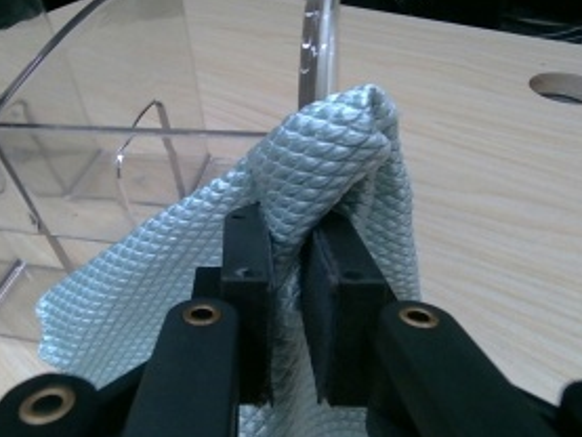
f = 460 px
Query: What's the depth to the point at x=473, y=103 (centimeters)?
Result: 35cm
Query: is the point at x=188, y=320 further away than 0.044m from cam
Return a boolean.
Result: true
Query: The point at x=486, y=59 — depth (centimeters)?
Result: 40cm
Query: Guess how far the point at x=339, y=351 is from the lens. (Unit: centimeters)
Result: 8cm
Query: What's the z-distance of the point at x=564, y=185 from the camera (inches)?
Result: 11in
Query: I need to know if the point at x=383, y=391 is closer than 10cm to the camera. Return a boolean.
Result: true
